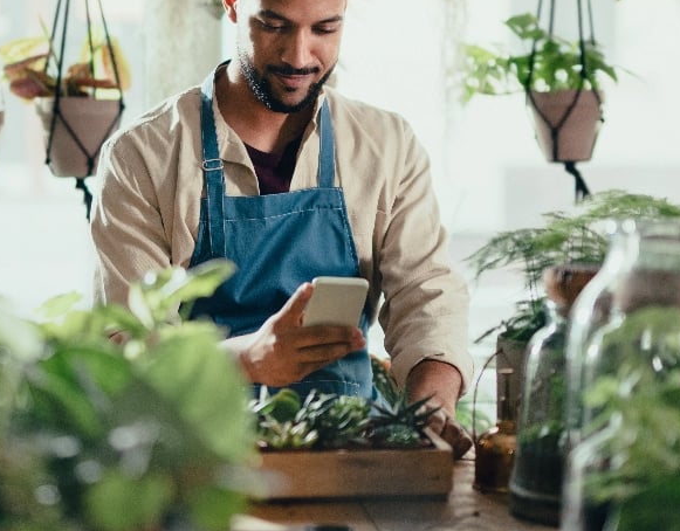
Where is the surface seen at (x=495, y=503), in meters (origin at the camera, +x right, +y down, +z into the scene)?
(0.18, 0.28, 1.59)

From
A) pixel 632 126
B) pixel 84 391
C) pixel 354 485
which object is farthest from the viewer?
pixel 632 126

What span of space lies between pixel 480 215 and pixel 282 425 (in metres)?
1.94

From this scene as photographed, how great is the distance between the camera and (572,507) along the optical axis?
1163 millimetres

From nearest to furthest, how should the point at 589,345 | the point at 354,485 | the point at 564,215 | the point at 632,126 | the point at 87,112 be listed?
the point at 589,345 → the point at 354,485 → the point at 564,215 → the point at 87,112 → the point at 632,126

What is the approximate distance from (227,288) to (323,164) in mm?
337

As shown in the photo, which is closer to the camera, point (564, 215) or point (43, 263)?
point (564, 215)

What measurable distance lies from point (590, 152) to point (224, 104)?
933 millimetres

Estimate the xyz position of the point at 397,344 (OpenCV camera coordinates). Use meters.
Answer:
(0.11, 0.16, 2.67)

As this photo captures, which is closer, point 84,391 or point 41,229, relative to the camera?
point 84,391

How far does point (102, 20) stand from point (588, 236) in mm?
1595

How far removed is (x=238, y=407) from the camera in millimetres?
940

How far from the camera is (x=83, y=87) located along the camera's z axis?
297cm

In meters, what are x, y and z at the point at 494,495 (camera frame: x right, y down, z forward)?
(0.19, 0.28, 1.64)

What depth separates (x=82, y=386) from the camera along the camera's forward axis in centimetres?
96

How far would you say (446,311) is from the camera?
8.70 feet

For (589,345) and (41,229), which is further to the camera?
(41,229)

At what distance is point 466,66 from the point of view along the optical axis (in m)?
3.16

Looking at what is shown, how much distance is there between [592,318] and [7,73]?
6.64 feet

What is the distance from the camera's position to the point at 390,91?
3.36 meters

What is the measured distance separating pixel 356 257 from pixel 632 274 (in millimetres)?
1574

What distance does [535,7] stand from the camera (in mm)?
3418

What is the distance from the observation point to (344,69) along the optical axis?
321 centimetres
